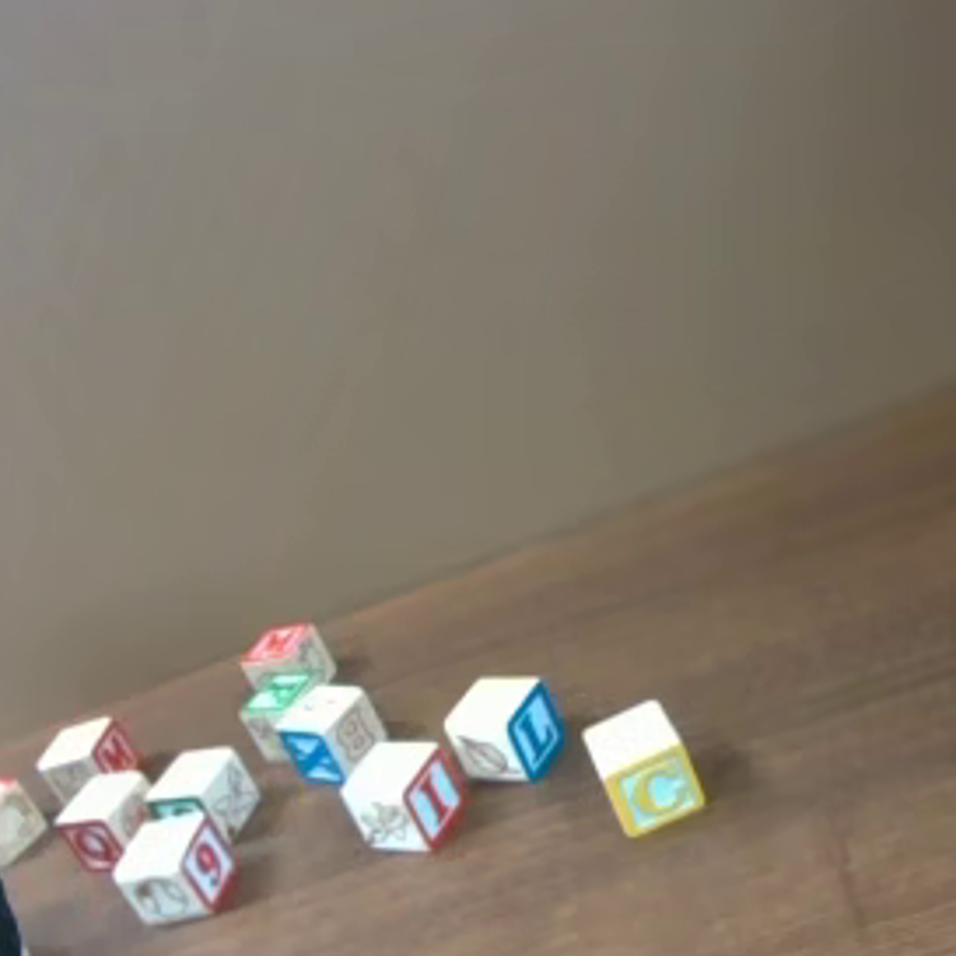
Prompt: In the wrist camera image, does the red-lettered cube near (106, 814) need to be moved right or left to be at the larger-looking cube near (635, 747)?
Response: Right.

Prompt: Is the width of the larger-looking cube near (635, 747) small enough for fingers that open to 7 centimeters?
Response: Yes.

